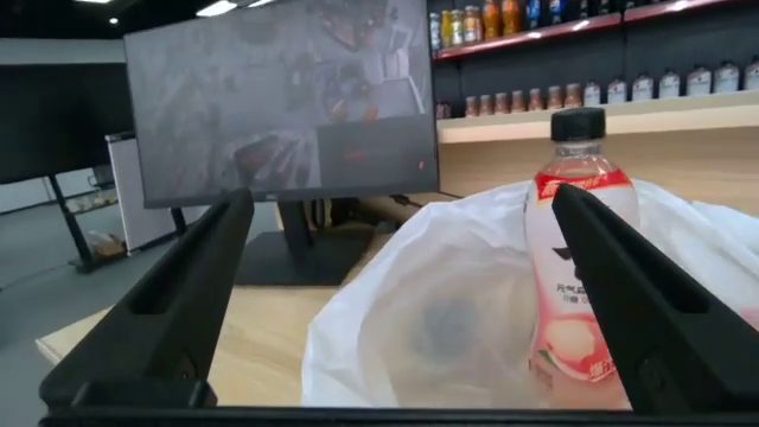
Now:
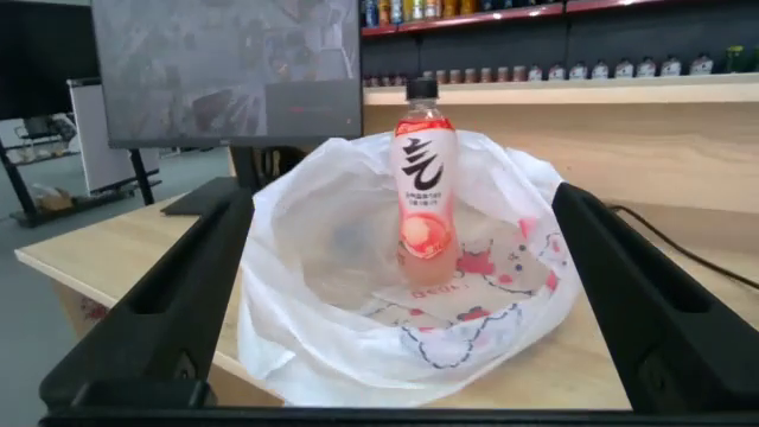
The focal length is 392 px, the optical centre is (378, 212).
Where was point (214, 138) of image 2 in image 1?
[259, 192]
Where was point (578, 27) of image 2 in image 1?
[635, 37]
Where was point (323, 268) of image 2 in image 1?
[421, 384]
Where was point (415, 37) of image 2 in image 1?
[455, 63]
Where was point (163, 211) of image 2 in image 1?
hidden
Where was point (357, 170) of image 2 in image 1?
[465, 242]
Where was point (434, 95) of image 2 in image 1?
[600, 135]
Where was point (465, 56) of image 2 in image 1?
[511, 78]
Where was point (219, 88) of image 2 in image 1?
[264, 135]
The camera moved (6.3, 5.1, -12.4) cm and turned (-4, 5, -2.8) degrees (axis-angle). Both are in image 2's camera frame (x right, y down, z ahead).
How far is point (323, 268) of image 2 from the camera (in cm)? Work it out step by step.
Match in image 1: (421, 384)
Lens distortion: small
Corrected for the turn = (421, 384) rotated by (4, -5, 2.8) degrees = (378, 353)
Parallax in y = 353 - 268 = 85 px
Pixels from centre = 353 - 212 = 141 px
Depth = (focal length × move down - pixels from centre × move ahead) / parallax = (392 × 5.1 - 141 × (-12.4)) / 85 = (1999.2 - (-1748.4)) / 85 = 3747.6 / 85 = 44.1 cm
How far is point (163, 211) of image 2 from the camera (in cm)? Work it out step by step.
Match in image 1: hidden, so can't triangulate
Depth by eye ≈ 71.2 cm
